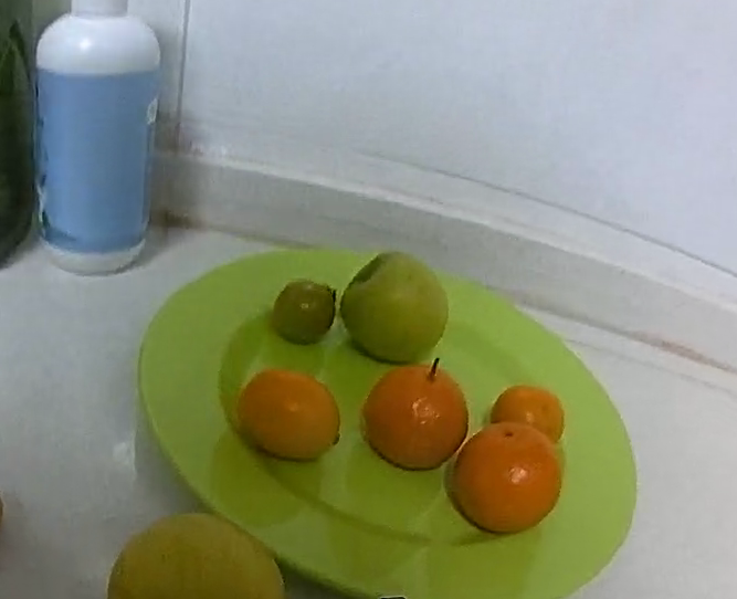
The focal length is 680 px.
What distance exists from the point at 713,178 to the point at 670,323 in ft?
0.328

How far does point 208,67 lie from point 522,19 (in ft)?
0.593

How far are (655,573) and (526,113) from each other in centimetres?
25.3

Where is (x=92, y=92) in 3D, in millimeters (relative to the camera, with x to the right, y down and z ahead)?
(-119, -99, 284)

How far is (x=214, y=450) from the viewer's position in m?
0.234

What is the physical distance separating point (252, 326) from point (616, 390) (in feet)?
0.690

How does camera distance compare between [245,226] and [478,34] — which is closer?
[478,34]

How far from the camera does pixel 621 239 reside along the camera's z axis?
1.380ft

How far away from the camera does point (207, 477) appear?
8.57 inches

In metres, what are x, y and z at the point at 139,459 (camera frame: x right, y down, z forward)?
(-0.085, 0.060, 0.240)

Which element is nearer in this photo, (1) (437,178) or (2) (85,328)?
(2) (85,328)

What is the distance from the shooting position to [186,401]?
0.819 ft

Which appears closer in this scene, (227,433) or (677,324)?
(227,433)

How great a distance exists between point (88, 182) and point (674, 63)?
13.21 inches

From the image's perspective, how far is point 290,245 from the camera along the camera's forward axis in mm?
413

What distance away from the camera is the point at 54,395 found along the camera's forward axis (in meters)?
0.257

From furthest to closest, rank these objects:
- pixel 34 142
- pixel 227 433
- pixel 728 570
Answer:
1. pixel 34 142
2. pixel 728 570
3. pixel 227 433

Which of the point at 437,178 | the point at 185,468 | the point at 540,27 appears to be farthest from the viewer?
the point at 437,178

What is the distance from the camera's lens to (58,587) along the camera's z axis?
0.184m

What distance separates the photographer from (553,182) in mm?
406

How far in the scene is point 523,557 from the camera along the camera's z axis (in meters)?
0.230

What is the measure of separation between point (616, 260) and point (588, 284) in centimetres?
2.5

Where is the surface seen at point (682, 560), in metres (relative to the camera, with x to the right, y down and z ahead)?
(0.151, 0.108, 0.273)
